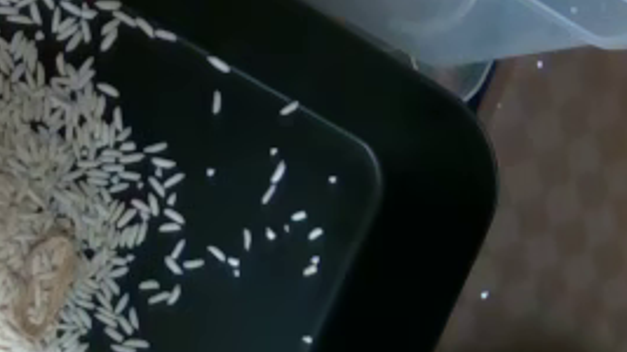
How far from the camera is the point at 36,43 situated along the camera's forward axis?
19.6cm

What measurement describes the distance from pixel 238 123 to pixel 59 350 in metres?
0.082

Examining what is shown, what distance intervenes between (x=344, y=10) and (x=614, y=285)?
0.134m

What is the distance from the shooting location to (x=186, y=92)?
0.214m

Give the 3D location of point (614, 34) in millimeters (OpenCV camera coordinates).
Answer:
(59, -28, 172)

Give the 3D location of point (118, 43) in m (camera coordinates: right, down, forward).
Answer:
(-0.053, -0.036, 0.206)

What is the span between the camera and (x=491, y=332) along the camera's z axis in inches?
10.20

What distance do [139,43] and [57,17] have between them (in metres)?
0.023

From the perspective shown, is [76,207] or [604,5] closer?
[604,5]

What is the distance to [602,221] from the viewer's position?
0.277m

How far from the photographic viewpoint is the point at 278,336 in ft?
0.746

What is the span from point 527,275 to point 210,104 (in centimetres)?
12.1

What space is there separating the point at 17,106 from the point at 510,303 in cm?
16.8

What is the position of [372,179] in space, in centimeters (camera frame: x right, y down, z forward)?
(1.6, 0.2, 24.0)

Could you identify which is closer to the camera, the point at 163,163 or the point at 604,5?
the point at 604,5

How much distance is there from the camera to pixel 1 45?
0.192 meters

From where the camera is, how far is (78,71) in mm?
201

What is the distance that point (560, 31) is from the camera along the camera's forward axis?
0.608ft

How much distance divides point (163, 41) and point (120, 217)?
5.0 centimetres

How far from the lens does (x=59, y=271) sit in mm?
198
